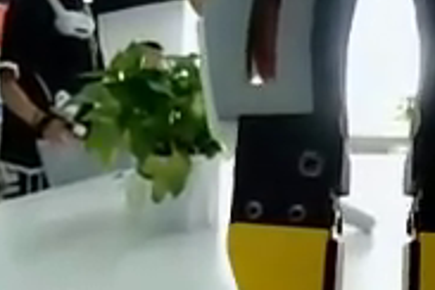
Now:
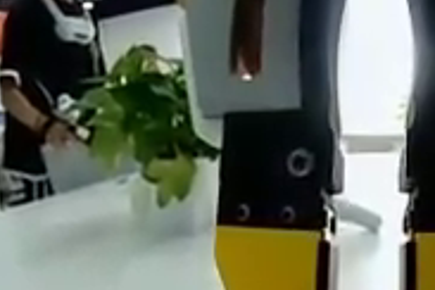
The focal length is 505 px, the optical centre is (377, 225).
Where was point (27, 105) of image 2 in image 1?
[25, 99]
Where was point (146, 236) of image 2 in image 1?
[139, 232]
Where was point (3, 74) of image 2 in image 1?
[2, 66]
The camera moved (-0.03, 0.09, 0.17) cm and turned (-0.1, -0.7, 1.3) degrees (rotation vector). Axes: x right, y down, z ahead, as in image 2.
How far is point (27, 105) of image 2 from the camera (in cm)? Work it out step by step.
Match in image 1: (25, 99)
Lens distortion: too large to triangulate
Estimated depth ~ 115.2 cm
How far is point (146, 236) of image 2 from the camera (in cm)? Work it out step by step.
Match in image 1: (139, 232)
Lens distortion: too large to triangulate
Estimated depth ~ 83.2 cm
